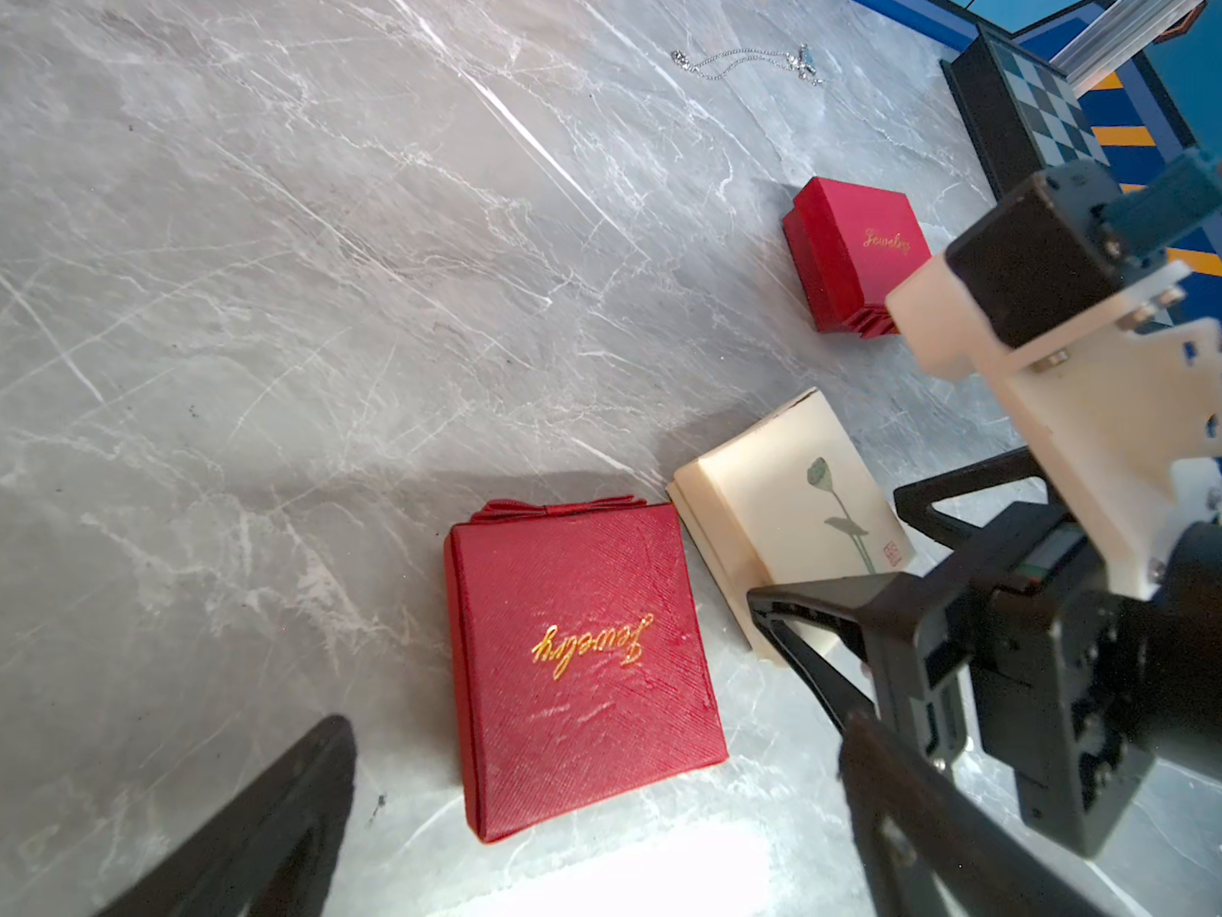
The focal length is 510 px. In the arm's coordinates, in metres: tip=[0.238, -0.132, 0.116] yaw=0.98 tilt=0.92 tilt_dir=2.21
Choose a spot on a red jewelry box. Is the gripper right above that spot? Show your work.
Red jewelry box: at (583, 692)
Spot straight below the gripper: (508, 714)
Gap right in the picture ~ 0.023 m
Gap up in the picture ~ 0.005 m
Picture right, in the arm's axes = (cos(yaw), sin(yaw)) = (cos(0.98), sin(0.98)) = (0.557, 0.830)
Picture up, in the arm's axes = (-sin(yaw), cos(yaw)) = (-0.830, 0.557)
Move = gap right * picture right + gap up * picture up = 0.023 * (0.557, 0.830) + 0.005 * (-0.830, 0.557) = (0.009, 0.022) m
New position = tip + move = (0.238, -0.132) + (0.009, 0.022) = (0.247, -0.110) m
Distance to move = sqrt(0.009**2 + 0.022**2) = 0.024 m
Lined up (within 0.02 m)? 0.024 >= 0.02, so no
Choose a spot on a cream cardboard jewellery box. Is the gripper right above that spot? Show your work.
Cream cardboard jewellery box: at (787, 513)
Spot straight below the gripper: (508, 714)
Gap right in the picture ~ 0.117 m
Gap up in the picture ~ 0.069 m
Picture right, in the arm's axes = (cos(yaw), sin(yaw)) = (cos(0.98), sin(0.98)) = (0.557, 0.830)
Picture up, in the arm's axes = (-sin(yaw), cos(yaw)) = (-0.830, 0.557)
Move = gap right * picture right + gap up * picture up = 0.117 * (0.557, 0.830) + 0.069 * (-0.830, 0.557) = (0.008, 0.136) m
New position = tip + move = (0.238, -0.132) + (0.008, 0.136) = (0.246, 0.004) m
Distance to move = sqrt(0.008**2 + 0.136**2) = 0.136 m
Lined up (within 0.02 m)? 0.136 >= 0.02, so no
